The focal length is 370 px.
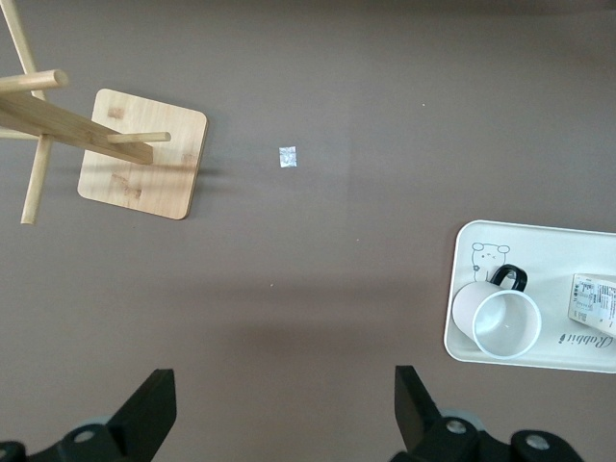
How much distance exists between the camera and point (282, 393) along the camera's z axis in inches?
22.79

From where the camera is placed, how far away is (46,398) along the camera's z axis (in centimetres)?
56.8

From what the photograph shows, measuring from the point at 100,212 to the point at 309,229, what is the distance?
312 millimetres

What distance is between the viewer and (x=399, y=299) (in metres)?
0.575

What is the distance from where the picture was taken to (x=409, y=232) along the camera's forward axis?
0.569 metres

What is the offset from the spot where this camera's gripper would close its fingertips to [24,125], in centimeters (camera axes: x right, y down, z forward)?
(-21.7, -14.9, 12.9)

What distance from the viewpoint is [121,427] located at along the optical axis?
0.372 ft

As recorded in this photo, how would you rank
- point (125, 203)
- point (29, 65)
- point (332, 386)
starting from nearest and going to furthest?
point (29, 65) < point (125, 203) < point (332, 386)

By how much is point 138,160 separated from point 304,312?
32.2cm

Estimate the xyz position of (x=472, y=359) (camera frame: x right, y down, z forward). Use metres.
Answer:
(0.252, 0.194, 0.580)

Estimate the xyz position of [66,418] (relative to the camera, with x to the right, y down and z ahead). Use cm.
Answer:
(-37.7, 28.2, 57.0)

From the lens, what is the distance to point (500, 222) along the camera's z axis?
0.570 m

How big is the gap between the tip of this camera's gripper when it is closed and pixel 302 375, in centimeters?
44.2

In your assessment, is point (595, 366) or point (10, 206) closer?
point (10, 206)

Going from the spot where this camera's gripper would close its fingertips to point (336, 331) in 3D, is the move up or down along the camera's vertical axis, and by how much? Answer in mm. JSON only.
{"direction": "down", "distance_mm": 86}

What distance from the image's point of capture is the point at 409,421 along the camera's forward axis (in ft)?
0.415

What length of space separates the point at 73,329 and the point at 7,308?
102 mm

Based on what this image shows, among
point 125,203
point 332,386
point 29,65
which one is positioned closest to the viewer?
point 29,65

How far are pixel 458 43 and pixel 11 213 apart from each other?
0.712 metres

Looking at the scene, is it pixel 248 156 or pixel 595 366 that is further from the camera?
pixel 595 366

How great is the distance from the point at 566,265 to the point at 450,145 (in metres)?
0.263

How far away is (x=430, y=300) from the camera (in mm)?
577

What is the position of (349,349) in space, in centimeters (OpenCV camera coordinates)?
(6.0, 17.7, 57.7)

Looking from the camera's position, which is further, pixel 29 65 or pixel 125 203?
pixel 125 203

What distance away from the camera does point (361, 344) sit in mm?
578

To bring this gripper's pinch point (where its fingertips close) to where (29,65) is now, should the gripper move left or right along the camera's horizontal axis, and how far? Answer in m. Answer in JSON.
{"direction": "left", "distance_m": 0.220}

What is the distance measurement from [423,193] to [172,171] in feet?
1.227
